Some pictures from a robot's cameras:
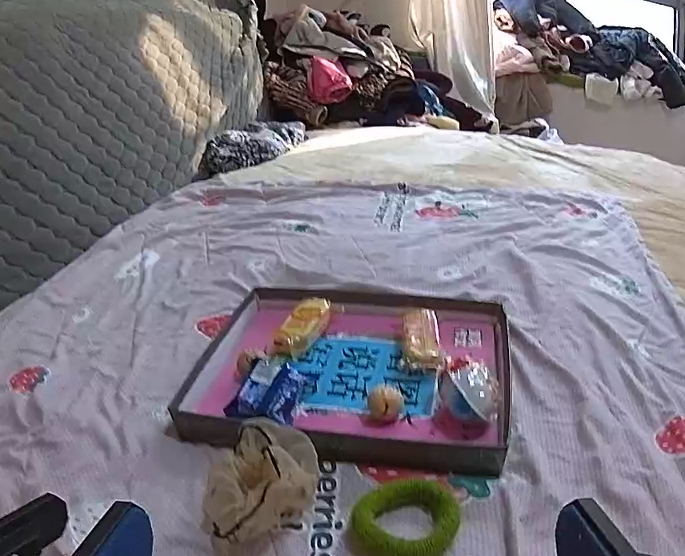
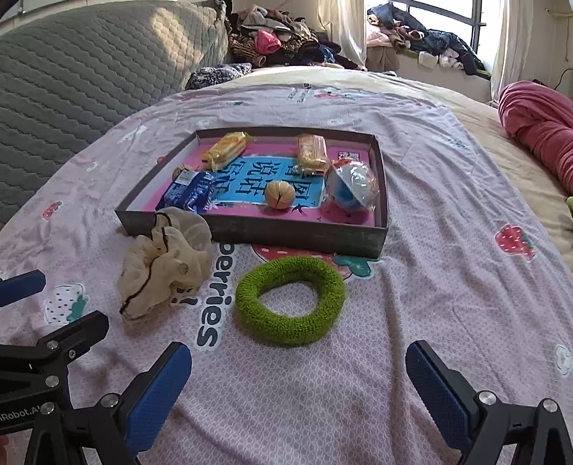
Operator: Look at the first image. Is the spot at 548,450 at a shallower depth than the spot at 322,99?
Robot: yes
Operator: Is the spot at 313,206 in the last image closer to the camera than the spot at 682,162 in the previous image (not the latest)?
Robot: yes
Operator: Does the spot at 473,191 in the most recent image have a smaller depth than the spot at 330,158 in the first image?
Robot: yes
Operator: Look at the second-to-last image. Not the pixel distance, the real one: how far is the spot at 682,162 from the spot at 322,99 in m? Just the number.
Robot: 2.19
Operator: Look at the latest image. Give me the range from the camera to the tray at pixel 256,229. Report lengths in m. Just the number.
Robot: 0.24
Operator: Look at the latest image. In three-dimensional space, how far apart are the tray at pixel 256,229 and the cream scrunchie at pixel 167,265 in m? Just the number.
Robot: 0.09
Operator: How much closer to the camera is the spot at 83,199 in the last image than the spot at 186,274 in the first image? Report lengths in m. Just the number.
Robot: 0.38
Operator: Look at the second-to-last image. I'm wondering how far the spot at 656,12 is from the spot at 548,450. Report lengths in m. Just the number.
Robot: 3.67
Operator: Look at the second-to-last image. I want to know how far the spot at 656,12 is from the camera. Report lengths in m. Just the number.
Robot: 2.60
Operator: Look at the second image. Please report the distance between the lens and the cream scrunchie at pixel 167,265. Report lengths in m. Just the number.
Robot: 0.16
